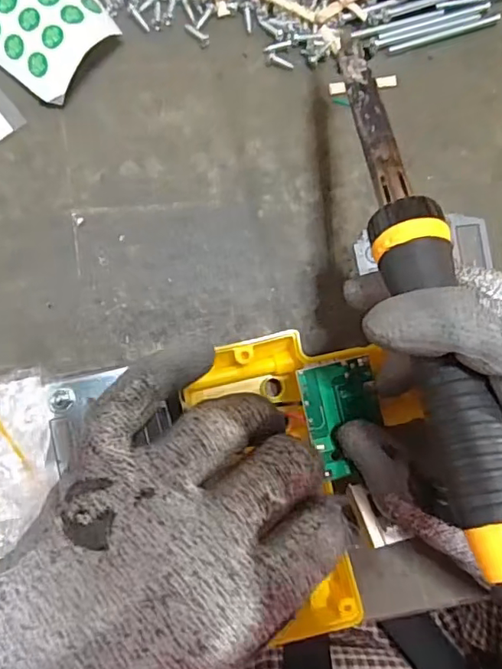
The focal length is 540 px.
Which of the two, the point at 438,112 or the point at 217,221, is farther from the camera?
the point at 438,112

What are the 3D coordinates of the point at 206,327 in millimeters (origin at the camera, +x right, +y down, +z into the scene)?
(-21, -3, 246)

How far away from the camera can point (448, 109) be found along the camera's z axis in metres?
0.279

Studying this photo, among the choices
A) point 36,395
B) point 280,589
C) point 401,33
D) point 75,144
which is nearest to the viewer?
point 280,589

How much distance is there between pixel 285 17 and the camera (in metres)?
0.261

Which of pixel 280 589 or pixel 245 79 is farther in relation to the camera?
pixel 245 79

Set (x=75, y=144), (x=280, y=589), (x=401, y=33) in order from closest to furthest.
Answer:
1. (x=280, y=589)
2. (x=75, y=144)
3. (x=401, y=33)

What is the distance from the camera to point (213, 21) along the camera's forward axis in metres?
0.257

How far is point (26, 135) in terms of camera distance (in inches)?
9.34

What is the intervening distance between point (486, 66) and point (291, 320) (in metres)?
0.168

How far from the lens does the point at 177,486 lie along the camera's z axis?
0.513 feet

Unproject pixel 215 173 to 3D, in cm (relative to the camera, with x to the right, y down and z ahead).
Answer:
(-1.7, -7.6, 25.4)

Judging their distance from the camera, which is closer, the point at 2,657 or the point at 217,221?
the point at 2,657

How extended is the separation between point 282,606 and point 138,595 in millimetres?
41

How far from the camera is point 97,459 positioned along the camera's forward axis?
158 mm

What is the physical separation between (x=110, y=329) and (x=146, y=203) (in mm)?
60

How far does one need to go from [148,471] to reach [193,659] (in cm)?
5.1

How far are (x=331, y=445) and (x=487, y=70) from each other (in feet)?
0.692

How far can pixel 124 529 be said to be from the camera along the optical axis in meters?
0.155

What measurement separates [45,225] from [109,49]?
0.290ft

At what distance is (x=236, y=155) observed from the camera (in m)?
0.256

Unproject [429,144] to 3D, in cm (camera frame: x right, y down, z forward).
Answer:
(8.9, -9.5, 27.6)

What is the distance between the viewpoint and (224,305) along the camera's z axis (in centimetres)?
24.9
